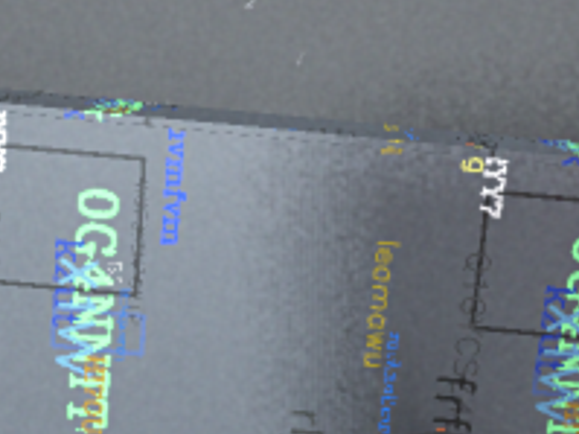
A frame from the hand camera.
Operator: What is the depth value of the spot at (114,263)?
Robot: 6.4 inches.
Operator: The spot at (152,272) is how far from the book at (123,368)?
Robot: 0.5 inches.
Operator: Where along the depth axis is the spot at (568,65), counting from the camera?
Robot: 7.2 inches.
